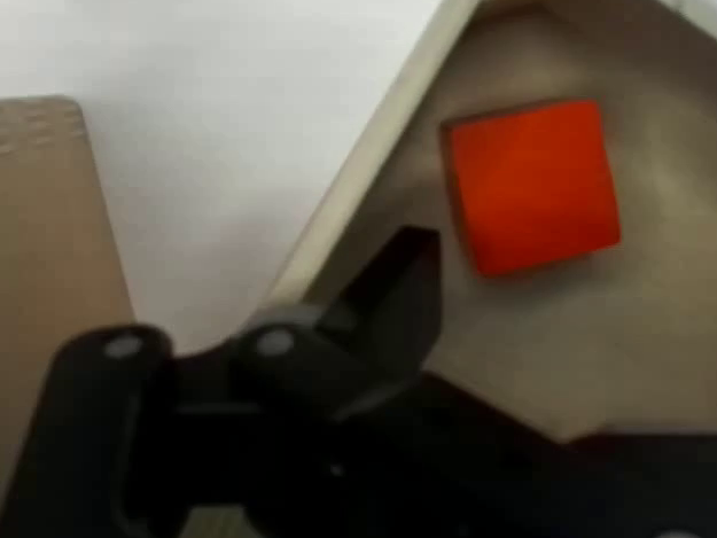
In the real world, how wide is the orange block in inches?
1.4 inches.
